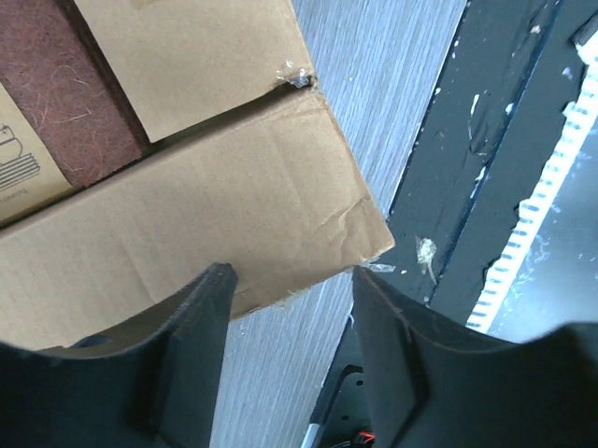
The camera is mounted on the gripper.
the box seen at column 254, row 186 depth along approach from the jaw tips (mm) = 30
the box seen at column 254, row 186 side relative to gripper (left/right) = left
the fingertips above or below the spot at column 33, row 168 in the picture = below
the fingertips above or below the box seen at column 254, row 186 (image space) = below
